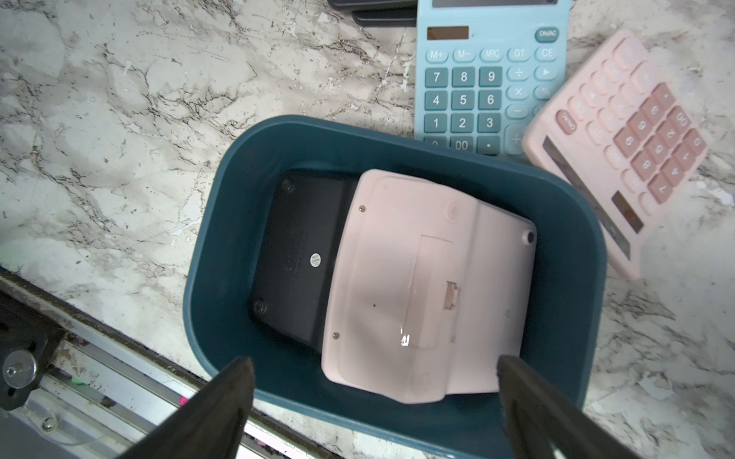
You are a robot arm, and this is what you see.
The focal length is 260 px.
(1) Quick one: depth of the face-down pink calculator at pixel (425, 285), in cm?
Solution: ~14.0 centimeters
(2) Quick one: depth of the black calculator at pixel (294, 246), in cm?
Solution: ~19.7 centimeters
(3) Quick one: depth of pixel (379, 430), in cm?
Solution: ~15.0 centimeters
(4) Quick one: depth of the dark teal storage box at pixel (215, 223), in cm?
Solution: ~16.8 centimeters
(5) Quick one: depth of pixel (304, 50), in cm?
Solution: ~24.0 centimeters
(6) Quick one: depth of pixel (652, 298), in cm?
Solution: ~20.7 centimeters
